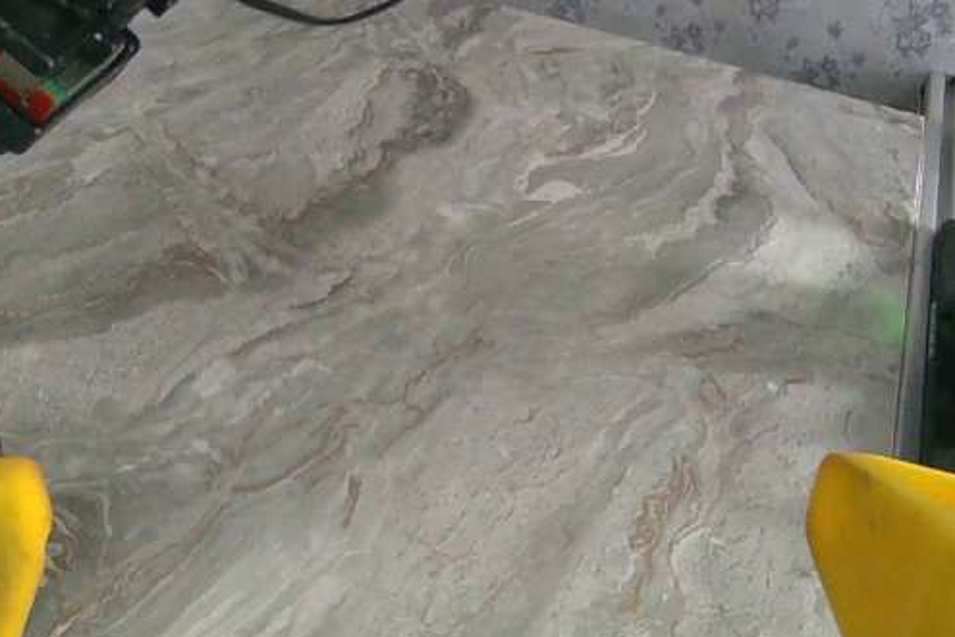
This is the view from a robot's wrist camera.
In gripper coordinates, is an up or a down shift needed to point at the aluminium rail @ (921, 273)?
down
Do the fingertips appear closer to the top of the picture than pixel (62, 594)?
yes
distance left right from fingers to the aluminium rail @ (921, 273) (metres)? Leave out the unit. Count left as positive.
-0.283
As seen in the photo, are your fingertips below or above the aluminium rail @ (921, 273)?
below
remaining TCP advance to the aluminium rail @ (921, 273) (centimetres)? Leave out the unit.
30.5
